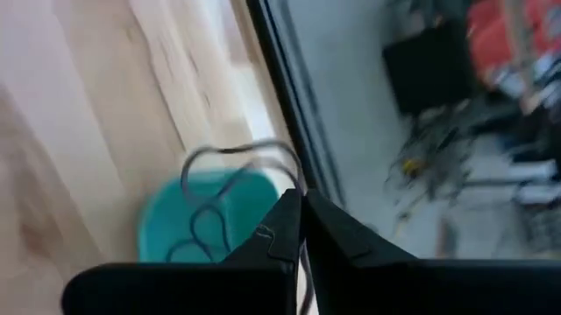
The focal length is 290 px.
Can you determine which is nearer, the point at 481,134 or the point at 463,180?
the point at 481,134

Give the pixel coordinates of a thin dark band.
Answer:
[237, 156]

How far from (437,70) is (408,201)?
1.056 m

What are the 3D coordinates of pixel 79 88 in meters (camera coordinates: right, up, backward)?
(-0.142, 0.048, -0.202)

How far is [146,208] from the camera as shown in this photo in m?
0.219

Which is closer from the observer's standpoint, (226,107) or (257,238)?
(257,238)

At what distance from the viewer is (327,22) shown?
1891mm

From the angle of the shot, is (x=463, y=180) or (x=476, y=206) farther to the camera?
(x=476, y=206)

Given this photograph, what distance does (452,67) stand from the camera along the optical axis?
208.4cm

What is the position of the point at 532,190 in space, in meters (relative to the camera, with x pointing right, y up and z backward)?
(2.209, -0.306, -2.459)

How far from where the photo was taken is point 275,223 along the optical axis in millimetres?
76

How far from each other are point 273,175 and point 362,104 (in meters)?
1.891

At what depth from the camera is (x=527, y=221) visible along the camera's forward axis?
4.501 meters

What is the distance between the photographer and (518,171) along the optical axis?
3.188 m

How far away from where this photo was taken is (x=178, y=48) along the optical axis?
0.256m

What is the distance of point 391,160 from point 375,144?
0.238m

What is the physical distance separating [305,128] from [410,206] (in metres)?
2.329

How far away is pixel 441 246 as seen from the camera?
8.758ft
